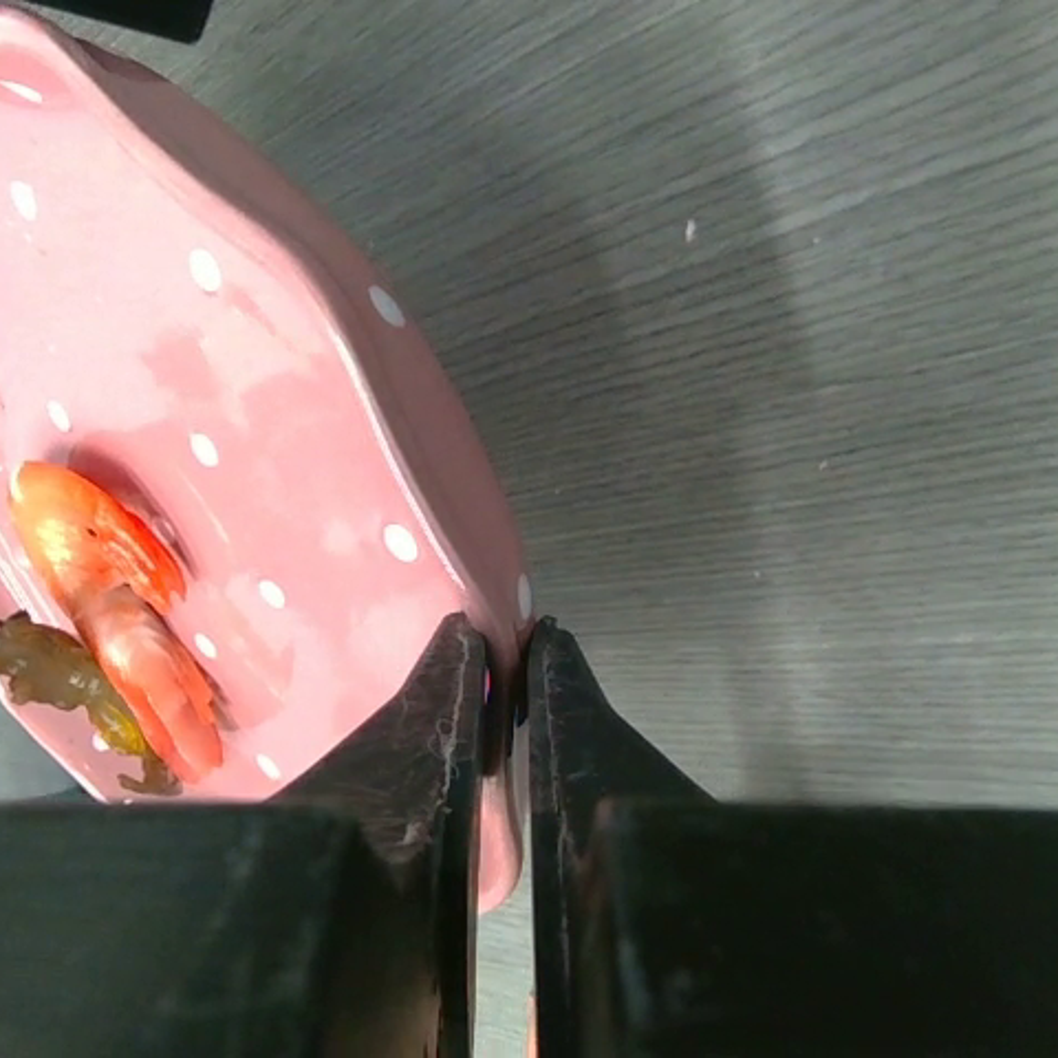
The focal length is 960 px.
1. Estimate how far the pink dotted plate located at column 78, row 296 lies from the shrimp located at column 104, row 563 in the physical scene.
About 54 mm
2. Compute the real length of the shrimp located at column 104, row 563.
About 69 mm
